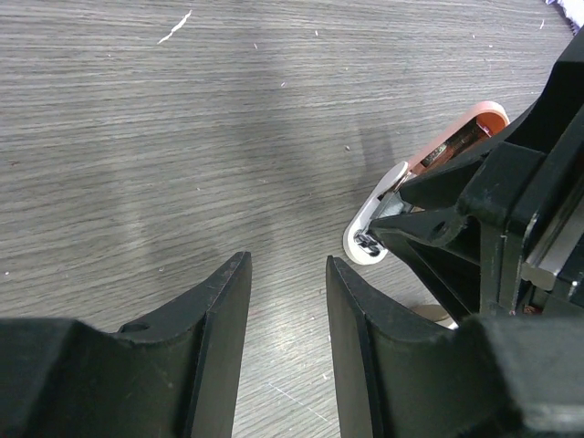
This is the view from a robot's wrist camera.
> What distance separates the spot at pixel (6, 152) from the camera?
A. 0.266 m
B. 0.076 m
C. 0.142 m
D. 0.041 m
C. 0.142 m
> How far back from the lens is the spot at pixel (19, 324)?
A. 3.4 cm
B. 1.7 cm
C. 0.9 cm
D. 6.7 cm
A. 3.4 cm
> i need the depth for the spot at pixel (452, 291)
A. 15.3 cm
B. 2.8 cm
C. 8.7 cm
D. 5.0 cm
A. 15.3 cm
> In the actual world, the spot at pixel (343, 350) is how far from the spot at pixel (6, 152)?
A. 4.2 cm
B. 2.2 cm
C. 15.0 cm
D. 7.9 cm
C. 15.0 cm
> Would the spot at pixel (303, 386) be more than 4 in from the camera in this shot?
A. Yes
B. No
A. Yes
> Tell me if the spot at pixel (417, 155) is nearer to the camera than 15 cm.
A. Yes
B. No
B. No
